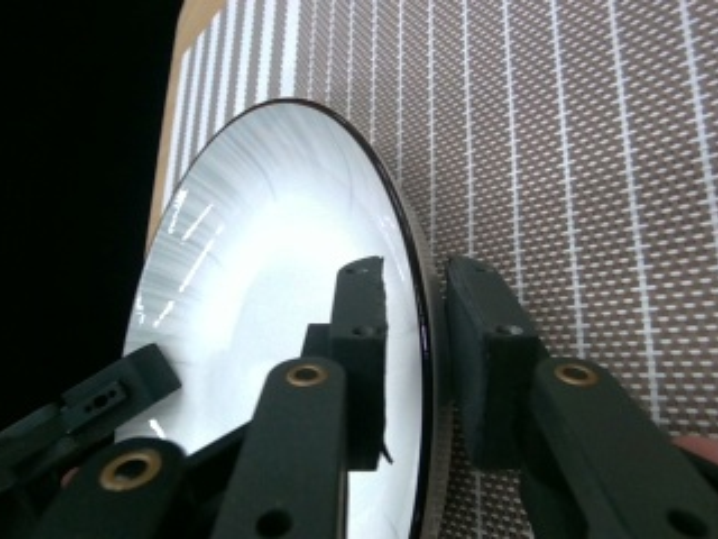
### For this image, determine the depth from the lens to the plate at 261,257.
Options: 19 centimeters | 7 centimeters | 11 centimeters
19 centimeters

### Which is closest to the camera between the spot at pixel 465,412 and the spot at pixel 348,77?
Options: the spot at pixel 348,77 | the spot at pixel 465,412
the spot at pixel 465,412

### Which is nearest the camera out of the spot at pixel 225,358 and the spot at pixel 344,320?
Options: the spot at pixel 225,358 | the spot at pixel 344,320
the spot at pixel 344,320

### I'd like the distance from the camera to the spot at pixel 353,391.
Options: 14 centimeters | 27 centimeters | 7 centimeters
7 centimeters

